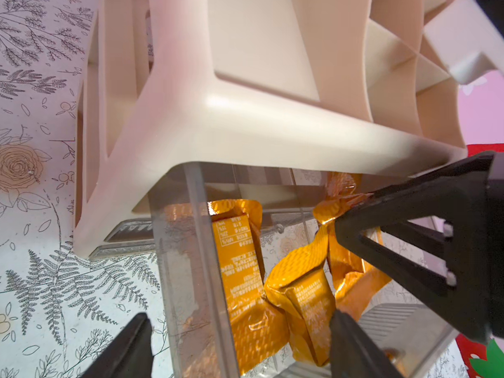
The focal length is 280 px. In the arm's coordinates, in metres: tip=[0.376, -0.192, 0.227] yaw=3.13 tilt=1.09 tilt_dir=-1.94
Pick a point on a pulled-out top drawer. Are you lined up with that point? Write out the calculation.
Pulled-out top drawer: at (198, 294)
Spot straight below the gripper: (116, 328)
Gap right in the image ≈ -0.012 m (as if seen from straight overhead; perspective puts the point's pixel right of the landing spot)
Gap up in the image ≈ 0.009 m
Image right, in the arm's axes = (cos(yaw), sin(yaw)) = (cos(3.13), sin(3.13)) = (-1.000, 0.012)
Image up, in the arm's axes = (-sin(yaw), cos(yaw)) = (-0.012, -1.000)
Move = gap right × image right + gap up × image up = -0.012 × (-1.000, 0.012) + 0.009 × (-0.012, -1.000) = (0.012, -0.009) m
New position = tip + move = (0.376, -0.192) + (0.012, -0.009) = (0.388, -0.201) m
Distance to move = √(0.012² + (-0.009)²) = 0.015 m
Lined up (within 0.02 m)? 0.015 < 0.02, so yes
